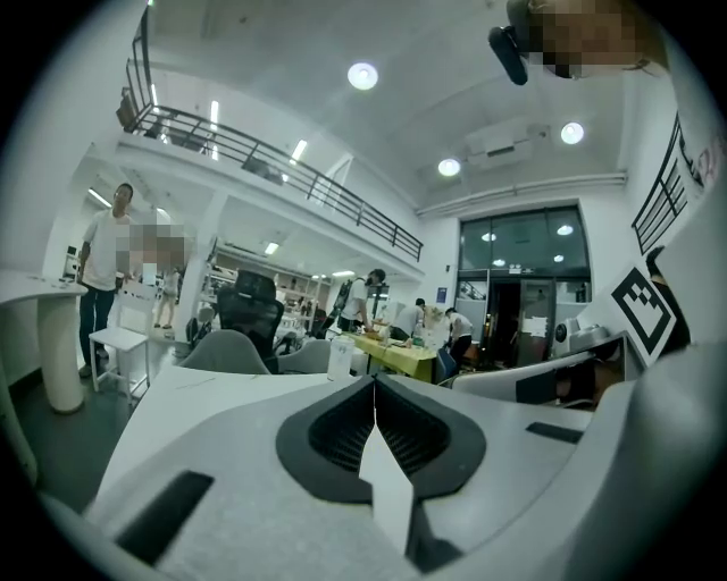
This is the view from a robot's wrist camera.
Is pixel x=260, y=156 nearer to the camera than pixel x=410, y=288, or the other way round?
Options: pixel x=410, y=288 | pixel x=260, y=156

pixel x=260, y=156

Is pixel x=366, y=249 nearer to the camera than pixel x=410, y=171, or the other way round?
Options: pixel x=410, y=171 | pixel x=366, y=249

pixel x=366, y=249

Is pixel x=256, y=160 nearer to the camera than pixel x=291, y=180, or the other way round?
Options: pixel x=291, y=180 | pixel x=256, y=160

pixel x=256, y=160

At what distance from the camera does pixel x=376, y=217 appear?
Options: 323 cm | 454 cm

454 cm

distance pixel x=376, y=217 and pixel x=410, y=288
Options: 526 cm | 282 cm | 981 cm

282 cm

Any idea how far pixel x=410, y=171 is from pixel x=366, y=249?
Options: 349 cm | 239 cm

349 cm

